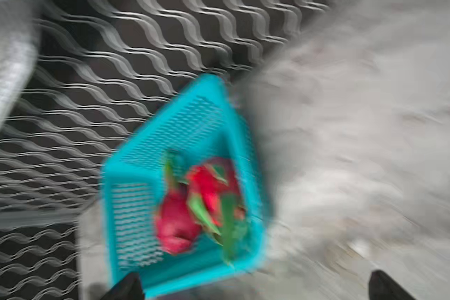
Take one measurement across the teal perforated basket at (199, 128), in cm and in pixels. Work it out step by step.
Real span: about 27.2 cm
Edge pixels: (156, 114), (201, 284)
Span in the image = sqrt((201 - 156)^2 + (284 - 114)^2) = 176 px
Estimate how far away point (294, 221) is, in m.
0.371
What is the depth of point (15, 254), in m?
0.695
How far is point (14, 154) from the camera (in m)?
0.494
